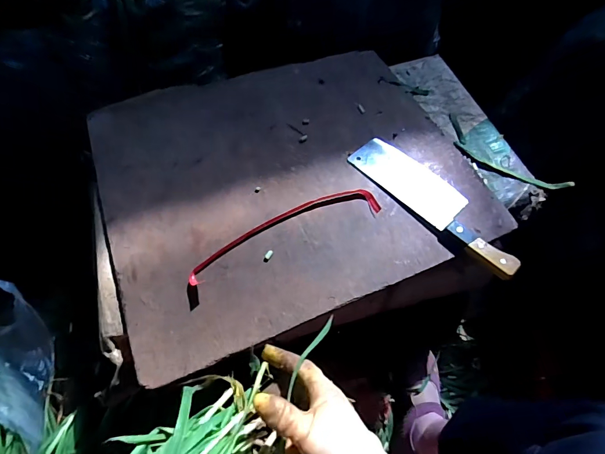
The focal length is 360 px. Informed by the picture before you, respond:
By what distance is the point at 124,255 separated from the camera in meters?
0.482

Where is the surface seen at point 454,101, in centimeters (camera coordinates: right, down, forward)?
(26.1, -21.6, 62.2)

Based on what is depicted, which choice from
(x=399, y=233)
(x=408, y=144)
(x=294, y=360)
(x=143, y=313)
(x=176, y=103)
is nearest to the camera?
(x=294, y=360)

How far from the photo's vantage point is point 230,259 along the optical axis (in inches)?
18.69

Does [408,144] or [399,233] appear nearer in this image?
[399,233]

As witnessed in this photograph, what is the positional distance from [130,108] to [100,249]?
25.8 centimetres

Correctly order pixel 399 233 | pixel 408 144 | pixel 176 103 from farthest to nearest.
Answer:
pixel 176 103 > pixel 408 144 > pixel 399 233

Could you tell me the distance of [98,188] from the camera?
1.770 ft

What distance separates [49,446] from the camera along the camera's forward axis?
1.824 ft

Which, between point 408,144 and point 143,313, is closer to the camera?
point 143,313

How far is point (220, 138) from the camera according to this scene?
0.584 metres

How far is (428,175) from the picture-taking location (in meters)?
0.522

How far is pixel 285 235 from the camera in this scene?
1.599ft

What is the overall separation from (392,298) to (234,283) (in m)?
0.325

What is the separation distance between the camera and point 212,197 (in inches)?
20.60

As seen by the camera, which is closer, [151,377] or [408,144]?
[151,377]

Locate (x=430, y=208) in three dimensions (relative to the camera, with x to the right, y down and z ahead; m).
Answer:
(0.177, -0.026, 0.502)

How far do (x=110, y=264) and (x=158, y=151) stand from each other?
193 mm

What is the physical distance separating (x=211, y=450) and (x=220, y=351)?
0.123 meters

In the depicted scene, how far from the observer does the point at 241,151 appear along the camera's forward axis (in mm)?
565

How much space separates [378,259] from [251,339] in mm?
190

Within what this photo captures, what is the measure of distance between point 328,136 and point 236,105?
0.562 ft

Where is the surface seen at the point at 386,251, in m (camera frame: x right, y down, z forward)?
(0.112, 0.032, 0.481)
